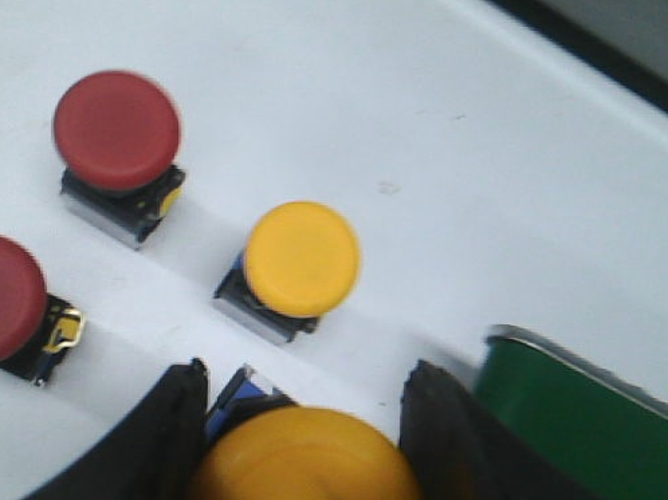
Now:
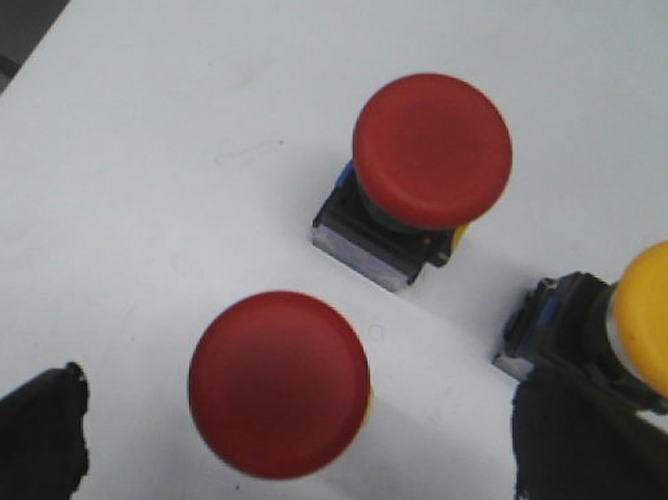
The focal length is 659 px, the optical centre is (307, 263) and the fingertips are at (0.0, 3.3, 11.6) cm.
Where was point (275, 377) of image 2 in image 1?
out of view
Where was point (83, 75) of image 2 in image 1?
out of view
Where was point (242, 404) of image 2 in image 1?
out of view
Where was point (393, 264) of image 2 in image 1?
[121, 225]
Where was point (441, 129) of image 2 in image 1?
[119, 113]
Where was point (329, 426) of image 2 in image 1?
[2, 328]
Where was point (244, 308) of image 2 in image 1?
out of view
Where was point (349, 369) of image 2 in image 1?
[25, 287]
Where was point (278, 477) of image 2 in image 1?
out of view
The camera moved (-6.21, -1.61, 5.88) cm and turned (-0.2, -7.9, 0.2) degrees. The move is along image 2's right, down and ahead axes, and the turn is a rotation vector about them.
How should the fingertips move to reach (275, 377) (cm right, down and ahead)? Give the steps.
Same point in image 1: out of view, so can't triangulate
Estimated depth ≈ 13.8 cm
Right of the camera = (x - centre x) · depth / focal length = (275 - 307) · 13.8 / 659 = -0.7 cm
Down from the camera = (y - centre y) · depth / focal length = (377 - 263) · 13.8 / 659 = 2.4 cm
From the fingertips = (right, down, depth) - fingertips = (-0.7, 2.4, 13.8) - (0.0, 3.3, 11.6) = (-0.7, -0.9, 2.2) cm
If I closed now, would that point be between the fingertips? no
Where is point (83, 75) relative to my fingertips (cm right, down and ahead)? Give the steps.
Same point in image 1: out of view, so can't triangulate
Estimated depth ≈ 23.1 cm
Right of the camera ≈ -7.7 cm
Down from the camera ≈ -6.5 cm
From the fingertips = (right, down, depth) - fingertips = (-7.7, -6.5, 23.1) - (0.0, 3.3, 11.6) = (-7.7, -9.8, 11.5) cm
If I closed now, would that point be between the fingertips? no
